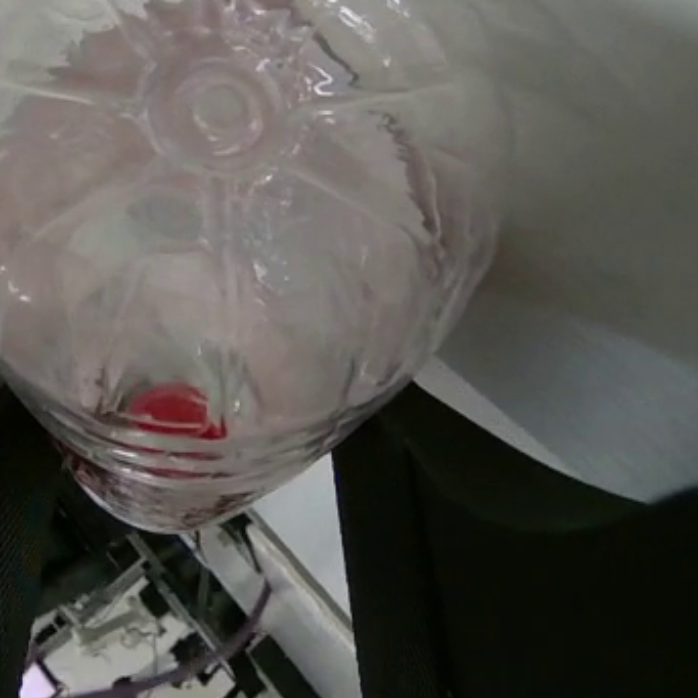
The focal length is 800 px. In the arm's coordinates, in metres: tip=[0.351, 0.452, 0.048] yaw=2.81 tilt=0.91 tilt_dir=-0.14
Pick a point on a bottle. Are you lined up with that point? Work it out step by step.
Bottle: pixel (207, 121)
Spot straight below the gripper: (322, 241)
Error right in the picture ≈ 0.004 m
Error up in the picture ≈ 0.064 m
Picture right, in the arm's axes = (cos(yaw), sin(yaw)) = (cos(2.81), sin(2.81)) = (-0.946, 0.326)
Picture up, in the arm's axes = (-sin(yaw), cos(yaw)) = (-0.326, -0.946)
Move = error right · picture right + error up · picture up = 0.004 · (-0.946, 0.326) + 0.064 · (-0.326, -0.946) = (-0.025, -0.059) m
Target = tip + move = (0.351, 0.452) + (-0.025, -0.059) = (0.326, 0.393) m
Length of the move = √((-0.025)² + (-0.059)²) = 0.064 m
Lined up (within 0.02 m)? 0.064 ≥ 0.02, so no
